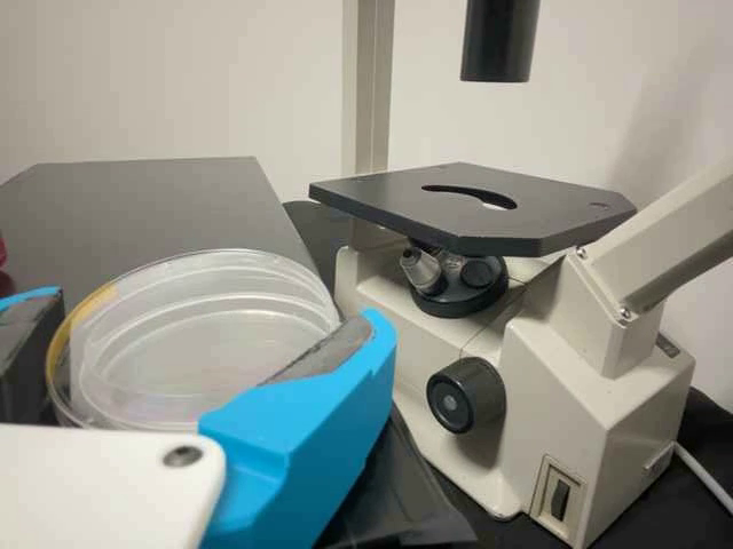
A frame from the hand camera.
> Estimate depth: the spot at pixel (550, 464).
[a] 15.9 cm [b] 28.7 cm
[b] 28.7 cm
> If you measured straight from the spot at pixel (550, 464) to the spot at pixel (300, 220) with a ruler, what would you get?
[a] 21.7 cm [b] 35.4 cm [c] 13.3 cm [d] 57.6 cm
[d] 57.6 cm
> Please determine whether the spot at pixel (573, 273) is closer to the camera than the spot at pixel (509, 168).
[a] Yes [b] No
[a] Yes
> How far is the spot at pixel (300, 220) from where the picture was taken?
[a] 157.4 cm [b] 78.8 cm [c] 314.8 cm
[b] 78.8 cm
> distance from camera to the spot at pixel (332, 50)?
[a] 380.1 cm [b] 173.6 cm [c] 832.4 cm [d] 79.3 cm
[d] 79.3 cm
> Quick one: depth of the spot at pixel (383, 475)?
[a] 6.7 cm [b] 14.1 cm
[b] 14.1 cm
